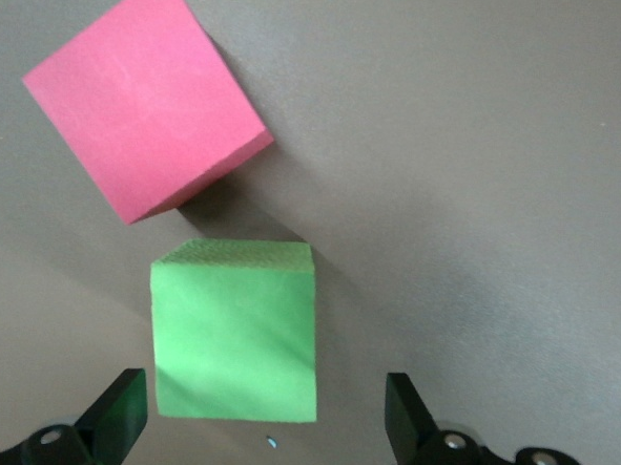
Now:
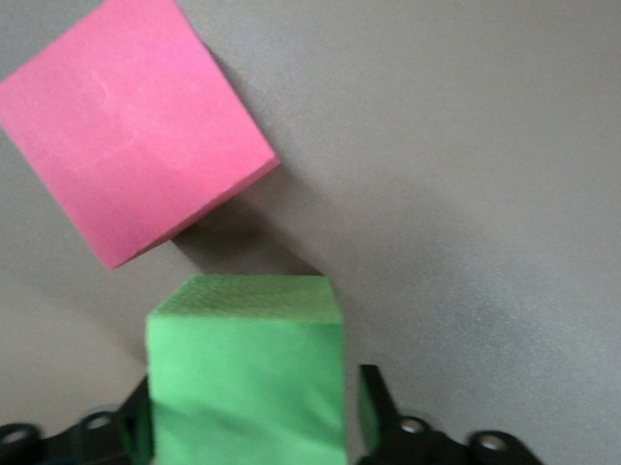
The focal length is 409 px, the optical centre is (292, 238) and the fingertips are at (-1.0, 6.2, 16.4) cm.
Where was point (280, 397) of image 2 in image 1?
[262, 333]
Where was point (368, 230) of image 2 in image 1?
[351, 201]
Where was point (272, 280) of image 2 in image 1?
[260, 244]
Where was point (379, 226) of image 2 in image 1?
[361, 198]
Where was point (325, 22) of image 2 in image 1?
[314, 15]
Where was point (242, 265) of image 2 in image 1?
[238, 233]
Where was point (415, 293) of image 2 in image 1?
[393, 258]
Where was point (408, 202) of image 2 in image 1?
[388, 176]
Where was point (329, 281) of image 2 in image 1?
[310, 246]
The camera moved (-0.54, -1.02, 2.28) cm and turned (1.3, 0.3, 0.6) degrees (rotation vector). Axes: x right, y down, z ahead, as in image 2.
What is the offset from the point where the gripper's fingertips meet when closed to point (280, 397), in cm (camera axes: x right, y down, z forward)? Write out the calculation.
In image 1: (262, 333)
Lens distortion: small
Without the rotation = (262, 333) rotated by (-1.3, -0.3, -0.6) degrees = (261, 343)
Parallax in y = 343 - 397 = -54 px
Pixels from centre = 343 - 238 = 105 px
Depth = (focal length * move down - pixels from centre * move ahead) / parallax = (409 * (-1.02) - 105 * 2.28) / (-54) = (-417.18 - 239.4) / (-54) = -656.58 / (-54) = 12.2 cm
Right of the camera = (x - centre x) * depth / focal length = (280 - 292) * 12.2 / 409 = -0.4 cm
Down from the camera = (y - centre y) * depth / focal length = (397 - 238) * 12.2 / 409 = 4.7 cm
Offset = (right, down, depth) - fingertips = (-0.4, 4.7, 12.2) - (-1.0, 6.2, 16.4) = (0.6, -1.5, -4.2) cm
Between the fingers? no
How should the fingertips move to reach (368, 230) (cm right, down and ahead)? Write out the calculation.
In image 1: (351, 201)
Lens distortion: small
Without the rotation = (351, 201) rotated by (-1.3, -0.3, -0.6) degrees = (348, 210)
Parallax in x = 348 - 368 = -20 px
Pixels from centre = 348 - 292 = 56 px
Depth = (focal length * move right - pixels from centre * move ahead) / parallax = (409 * (-0.54) - 56 * 2.28) / (-20) = (-220.86 - 127.68) / (-20) = -348.54 / (-20) = 17.4 cm
Right of the camera = (x - centre x) * depth / focal length = (368 - 292) * 17.4 / 409 = 3.2 cm
Down from the camera = (y - centre y) * depth / focal length = (230 - 238) * 17.4 / 409 = -0.3 cm
Offset = (right, down, depth) - fingertips = (3.2, -0.3, 17.4) - (-1.0, 6.2, 16.4) = (4.2, -6.5, 1.0) cm
Between the fingers? no
